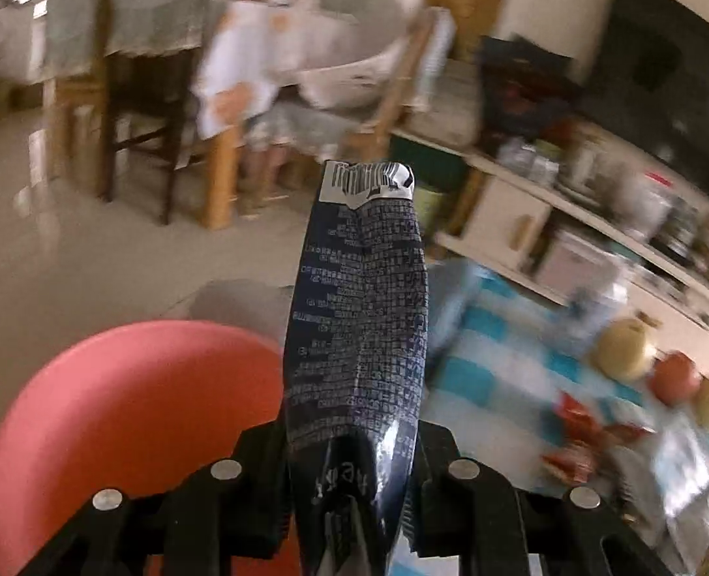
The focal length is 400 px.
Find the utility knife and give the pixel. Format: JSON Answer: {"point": null}
Looking at this photo, is the spot at (49, 185) farther from the camera than the pink bin located at (122, 454)? Format: JSON Answer: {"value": true}
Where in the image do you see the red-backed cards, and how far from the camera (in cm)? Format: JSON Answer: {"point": null, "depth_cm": null}
Need depth of the spot at (575, 34) from the camera. I need it in cm. Format: JSON Answer: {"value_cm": 118.5}
Distance of the dark blue wrapper from camera < 4 centimeters? Format: JSON Answer: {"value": false}
Where in the image can you see a blue-checked tablecloth? Format: JSON Answer: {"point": [481, 383]}
